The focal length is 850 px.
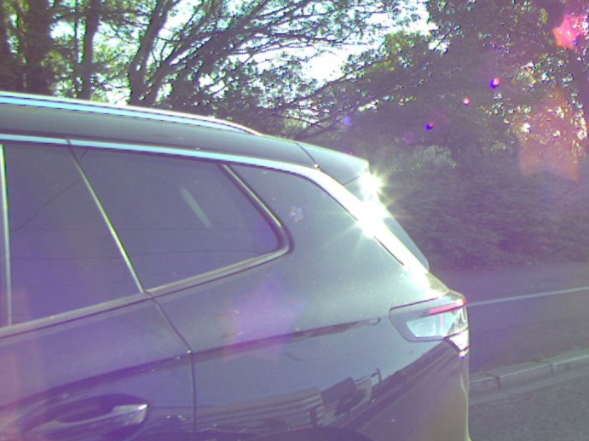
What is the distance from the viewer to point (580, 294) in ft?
30.3

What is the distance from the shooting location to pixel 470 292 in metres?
9.24

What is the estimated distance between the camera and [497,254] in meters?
11.5

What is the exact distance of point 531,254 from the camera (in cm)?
1257

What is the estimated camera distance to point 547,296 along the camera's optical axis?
906 cm

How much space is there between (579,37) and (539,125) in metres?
2.65

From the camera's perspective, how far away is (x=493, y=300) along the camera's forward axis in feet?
28.6

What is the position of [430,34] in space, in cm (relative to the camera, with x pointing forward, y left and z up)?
(1498, -249, 324)

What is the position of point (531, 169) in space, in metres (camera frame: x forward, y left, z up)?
(12.91, -3.71, 0.75)

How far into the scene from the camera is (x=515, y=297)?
29.2 feet

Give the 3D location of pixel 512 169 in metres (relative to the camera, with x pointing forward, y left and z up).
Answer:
(12.73, -3.36, 0.75)

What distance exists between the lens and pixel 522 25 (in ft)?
83.5

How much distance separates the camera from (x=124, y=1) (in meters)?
9.43

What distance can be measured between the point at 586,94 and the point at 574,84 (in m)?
3.65
